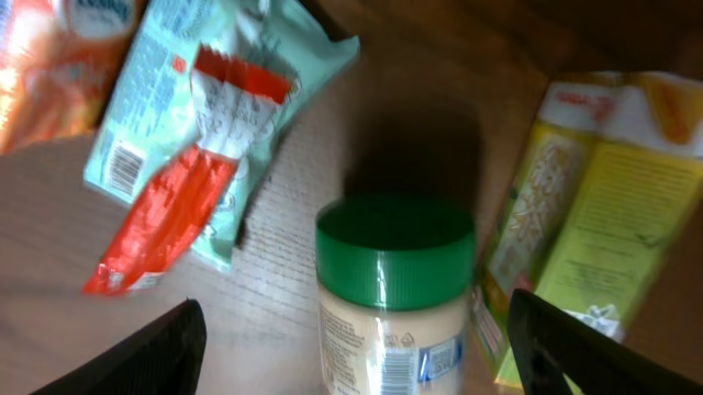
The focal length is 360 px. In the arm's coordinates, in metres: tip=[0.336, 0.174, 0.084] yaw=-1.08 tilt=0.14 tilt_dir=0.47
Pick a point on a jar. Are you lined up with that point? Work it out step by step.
Jar: at (395, 288)
Spot straight below the gripper: (348, 268)
Offset right in the picture ≈ 0.016 m
Offset up in the picture ≈ -0.005 m
Picture right, in the arm's axes = (cos(yaw), sin(yaw)) = (cos(-1.08), sin(-1.08)) = (0.471, -0.882)
Picture up, in the arm's axes = (-sin(yaw), cos(yaw)) = (0.882, 0.471)
Move = offset right × picture right + offset up × picture up = 0.016 × (0.471, -0.882) + (-0.005) × (0.882, 0.471) = (0.003, -0.016) m
New position = tip + move = (0.336, 0.174) + (0.003, -0.016) = (0.339, 0.158) m
Length of the move = √(0.003² + (-0.016)²) = 0.016 m
Lined up (within 0.02 m)? 0.016 < 0.02, so yes
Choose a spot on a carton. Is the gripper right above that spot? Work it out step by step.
Carton: at (593, 221)
Spot straight below the gripper: (348, 268)
Offset right in the picture ≈ 0.088 m
Offset up in the picture ≈ 0.016 m
Picture right, in the arm's axes = (cos(yaw), sin(yaw)) = (cos(-1.08), sin(-1.08)) = (0.471, -0.882)
Picture up, in the arm's axes = (-sin(yaw), cos(yaw)) = (0.882, 0.471)
Move = offset right × picture right + offset up × picture up = 0.088 × (0.471, -0.882) + 0.016 × (0.882, 0.471) = (0.056, -0.070) m
New position = tip + move = (0.336, 0.174) + (0.056, -0.070) = (0.392, 0.104) m
Length of the move = √(0.056² + (-0.070)²) = 0.090 m
Lined up (within 0.02 m)? 0.090 ≥ 0.02, so no
